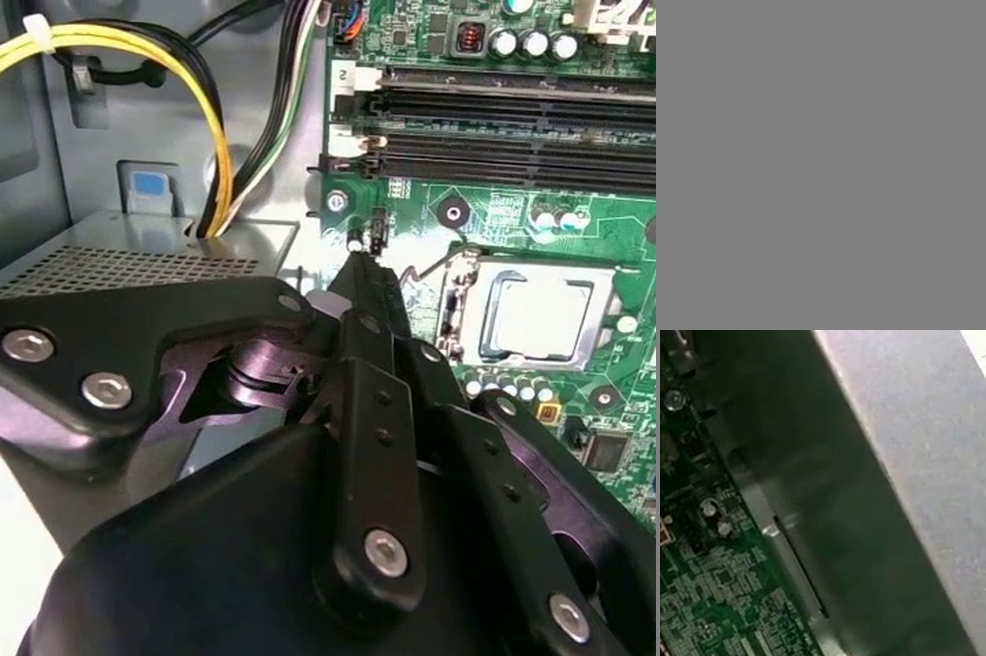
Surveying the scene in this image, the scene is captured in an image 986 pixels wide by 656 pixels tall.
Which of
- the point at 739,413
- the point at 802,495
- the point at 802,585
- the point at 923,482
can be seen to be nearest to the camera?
the point at 923,482

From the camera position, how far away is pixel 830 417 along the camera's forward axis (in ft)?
0.297

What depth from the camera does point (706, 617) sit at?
0.211 meters

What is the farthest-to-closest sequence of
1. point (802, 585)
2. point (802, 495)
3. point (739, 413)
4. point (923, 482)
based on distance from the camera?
point (802, 585) → point (739, 413) → point (802, 495) → point (923, 482)

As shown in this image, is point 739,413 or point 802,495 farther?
point 739,413

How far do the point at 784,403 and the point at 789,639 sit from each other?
12.5 cm

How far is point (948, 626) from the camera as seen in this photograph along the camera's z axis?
86 mm

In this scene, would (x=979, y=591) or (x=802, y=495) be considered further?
(x=802, y=495)

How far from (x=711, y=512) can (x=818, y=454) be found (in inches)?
4.23

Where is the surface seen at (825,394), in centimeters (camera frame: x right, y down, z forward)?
(0.0, -1.5, 8.7)

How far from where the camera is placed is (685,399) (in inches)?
8.45

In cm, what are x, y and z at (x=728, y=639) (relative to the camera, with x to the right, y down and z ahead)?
(-3.6, 5.5, 21.2)

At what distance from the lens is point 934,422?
8.0 cm

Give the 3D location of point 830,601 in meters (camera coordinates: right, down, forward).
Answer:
(0.002, 0.038, 0.201)

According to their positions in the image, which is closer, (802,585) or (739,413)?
(739,413)

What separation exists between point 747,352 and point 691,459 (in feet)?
0.320

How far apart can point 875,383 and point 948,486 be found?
0.68 inches

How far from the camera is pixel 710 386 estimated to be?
0.702 feet

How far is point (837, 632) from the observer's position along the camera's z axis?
8.73 inches

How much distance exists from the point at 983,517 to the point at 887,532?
0.016 meters

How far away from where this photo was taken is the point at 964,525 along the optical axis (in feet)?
0.263

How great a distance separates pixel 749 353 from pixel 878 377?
0.170 ft

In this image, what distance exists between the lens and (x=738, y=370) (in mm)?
146
